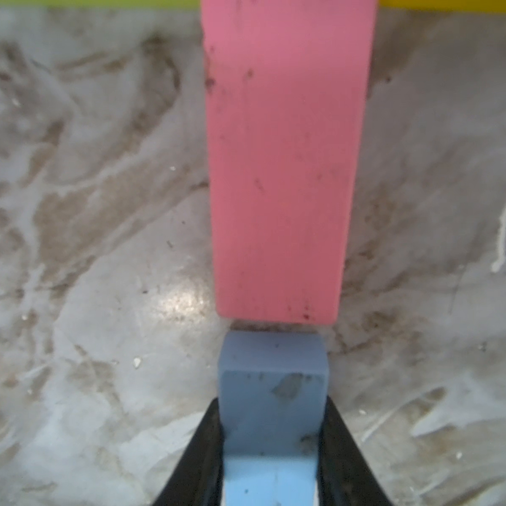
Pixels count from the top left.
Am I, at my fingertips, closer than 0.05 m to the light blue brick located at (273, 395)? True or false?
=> true
